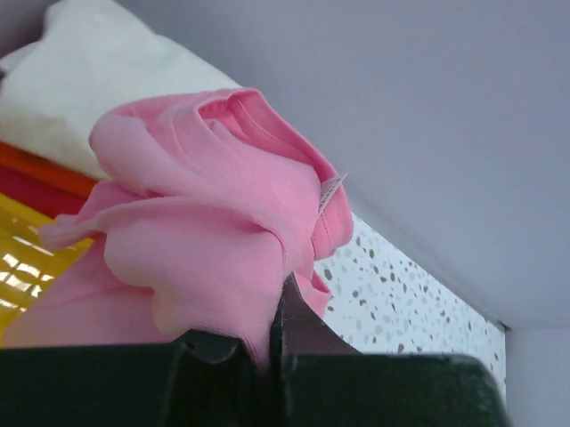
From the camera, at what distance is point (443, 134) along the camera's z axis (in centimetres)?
52.2

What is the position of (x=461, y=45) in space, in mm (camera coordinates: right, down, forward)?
(206, -206, 414)

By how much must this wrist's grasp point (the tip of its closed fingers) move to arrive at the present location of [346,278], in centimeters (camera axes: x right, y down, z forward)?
(10.9, 9.0, 48.6)

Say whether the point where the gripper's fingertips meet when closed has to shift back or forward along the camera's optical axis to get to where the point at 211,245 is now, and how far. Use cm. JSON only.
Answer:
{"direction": "back", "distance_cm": 5.4}

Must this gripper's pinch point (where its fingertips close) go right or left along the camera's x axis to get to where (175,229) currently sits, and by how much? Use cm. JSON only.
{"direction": "left", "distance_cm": 2.4}

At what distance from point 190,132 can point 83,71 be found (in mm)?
313

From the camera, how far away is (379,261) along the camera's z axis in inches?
27.62

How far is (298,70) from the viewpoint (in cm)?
51.1

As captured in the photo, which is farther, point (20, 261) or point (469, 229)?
point (469, 229)

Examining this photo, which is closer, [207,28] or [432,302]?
[207,28]

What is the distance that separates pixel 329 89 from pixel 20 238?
0.43 meters

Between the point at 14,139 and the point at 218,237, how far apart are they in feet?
1.08

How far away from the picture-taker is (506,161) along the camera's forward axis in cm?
52.5

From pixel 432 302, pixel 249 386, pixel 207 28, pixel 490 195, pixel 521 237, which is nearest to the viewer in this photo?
pixel 249 386

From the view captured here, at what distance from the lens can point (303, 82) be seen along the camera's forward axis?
52.4 centimetres

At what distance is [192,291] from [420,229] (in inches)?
27.68

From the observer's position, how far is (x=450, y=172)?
22.65 inches

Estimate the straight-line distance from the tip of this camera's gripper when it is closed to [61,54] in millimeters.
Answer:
344

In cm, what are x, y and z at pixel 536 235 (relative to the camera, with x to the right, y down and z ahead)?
(45.3, 3.5, 63.2)

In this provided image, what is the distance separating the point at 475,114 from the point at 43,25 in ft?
1.80

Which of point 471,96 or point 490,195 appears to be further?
point 490,195

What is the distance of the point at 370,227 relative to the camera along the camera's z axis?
0.72m

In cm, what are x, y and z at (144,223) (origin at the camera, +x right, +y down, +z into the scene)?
(-4.1, 0.2, 9.8)

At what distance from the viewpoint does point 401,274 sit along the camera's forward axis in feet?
2.40

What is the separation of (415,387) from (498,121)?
21.46 inches

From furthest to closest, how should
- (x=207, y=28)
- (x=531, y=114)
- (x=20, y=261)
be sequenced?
1. (x=207, y=28)
2. (x=531, y=114)
3. (x=20, y=261)

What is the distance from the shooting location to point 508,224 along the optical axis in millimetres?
631
